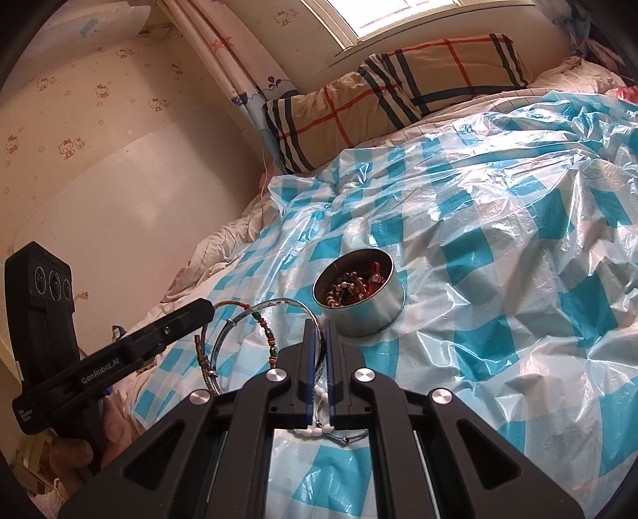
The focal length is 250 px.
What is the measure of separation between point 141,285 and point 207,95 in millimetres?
1151

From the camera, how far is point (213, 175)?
106.5 cm

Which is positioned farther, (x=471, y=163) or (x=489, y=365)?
(x=471, y=163)

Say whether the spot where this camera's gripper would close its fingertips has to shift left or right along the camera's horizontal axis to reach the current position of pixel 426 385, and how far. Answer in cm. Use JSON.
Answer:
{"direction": "right", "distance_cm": 8.1}

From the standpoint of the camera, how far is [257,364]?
0.923 ft

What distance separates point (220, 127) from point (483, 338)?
57.38 inches

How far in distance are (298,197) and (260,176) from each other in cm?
64.1

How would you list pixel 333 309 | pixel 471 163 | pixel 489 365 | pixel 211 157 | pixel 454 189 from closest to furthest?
pixel 489 365, pixel 333 309, pixel 454 189, pixel 471 163, pixel 211 157

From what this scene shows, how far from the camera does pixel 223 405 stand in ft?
0.223

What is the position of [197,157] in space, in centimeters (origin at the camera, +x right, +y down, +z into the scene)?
(-59.9, -53.8, 100.0)

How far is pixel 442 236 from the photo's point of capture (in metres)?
0.268

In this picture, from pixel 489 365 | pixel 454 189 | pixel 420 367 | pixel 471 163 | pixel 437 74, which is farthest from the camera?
pixel 437 74

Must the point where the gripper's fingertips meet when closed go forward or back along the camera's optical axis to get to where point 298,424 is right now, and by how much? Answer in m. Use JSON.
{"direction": "back", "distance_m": 0.064}

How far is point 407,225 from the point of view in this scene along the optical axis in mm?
337

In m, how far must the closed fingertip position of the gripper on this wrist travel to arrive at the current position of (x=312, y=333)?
0.023

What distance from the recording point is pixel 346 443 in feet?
0.505

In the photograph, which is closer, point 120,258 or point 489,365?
point 489,365

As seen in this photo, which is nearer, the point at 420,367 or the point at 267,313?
the point at 420,367

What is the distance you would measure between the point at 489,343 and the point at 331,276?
8.01 inches

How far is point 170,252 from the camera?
849mm

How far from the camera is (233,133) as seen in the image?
1200mm

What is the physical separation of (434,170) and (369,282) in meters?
0.314

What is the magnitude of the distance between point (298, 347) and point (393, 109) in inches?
37.37

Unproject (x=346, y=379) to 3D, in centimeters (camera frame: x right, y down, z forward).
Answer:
(0.9, 3.8, 7.7)

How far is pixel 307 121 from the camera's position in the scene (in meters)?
0.897

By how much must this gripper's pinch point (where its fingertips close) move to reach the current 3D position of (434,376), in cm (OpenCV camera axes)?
(8.7, 4.8, 3.4)

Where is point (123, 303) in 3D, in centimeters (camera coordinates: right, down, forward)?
(-70.0, 12.6, 65.7)
